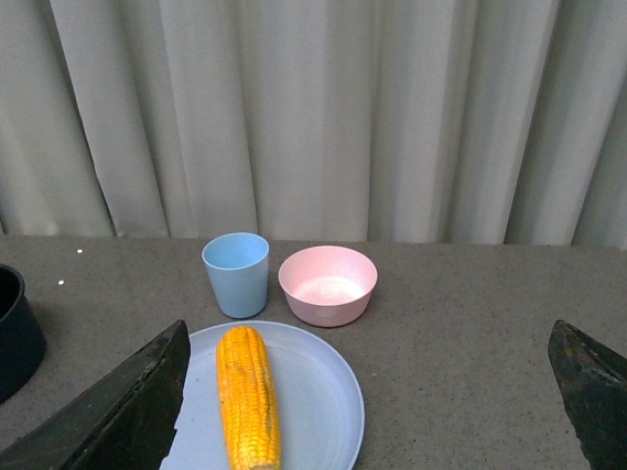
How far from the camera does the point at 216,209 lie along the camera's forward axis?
0.663 metres

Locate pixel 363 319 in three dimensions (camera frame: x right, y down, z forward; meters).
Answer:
(0.060, 0.102, 0.527)

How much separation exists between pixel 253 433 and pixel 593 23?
0.591 metres

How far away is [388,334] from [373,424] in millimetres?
122

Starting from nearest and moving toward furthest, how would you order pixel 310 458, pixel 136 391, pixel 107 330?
pixel 136 391 → pixel 310 458 → pixel 107 330

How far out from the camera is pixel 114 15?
0.532 m

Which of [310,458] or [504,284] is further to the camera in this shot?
[504,284]

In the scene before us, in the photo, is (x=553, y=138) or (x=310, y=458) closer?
(x=310, y=458)

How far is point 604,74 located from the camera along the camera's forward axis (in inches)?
20.92

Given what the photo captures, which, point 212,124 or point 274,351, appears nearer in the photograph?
point 274,351

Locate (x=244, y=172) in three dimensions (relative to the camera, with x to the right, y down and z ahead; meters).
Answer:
(-0.099, -0.090, 0.632)

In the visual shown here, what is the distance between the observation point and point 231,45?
0.545 meters

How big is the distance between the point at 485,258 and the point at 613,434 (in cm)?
59.2

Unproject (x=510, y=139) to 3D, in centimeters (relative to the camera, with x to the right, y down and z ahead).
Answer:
(26.9, -13.1, 58.9)

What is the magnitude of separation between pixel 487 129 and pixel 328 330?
35.4 centimetres

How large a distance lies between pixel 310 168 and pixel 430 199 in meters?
0.184

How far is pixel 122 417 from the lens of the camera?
0.231 ft

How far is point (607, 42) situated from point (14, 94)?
75.2 cm

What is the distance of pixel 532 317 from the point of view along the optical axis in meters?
0.522

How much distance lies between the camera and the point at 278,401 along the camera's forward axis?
0.420 metres

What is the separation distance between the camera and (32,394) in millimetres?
449

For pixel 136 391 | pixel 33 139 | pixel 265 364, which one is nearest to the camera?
pixel 136 391

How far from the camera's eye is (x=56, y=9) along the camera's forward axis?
50.8cm
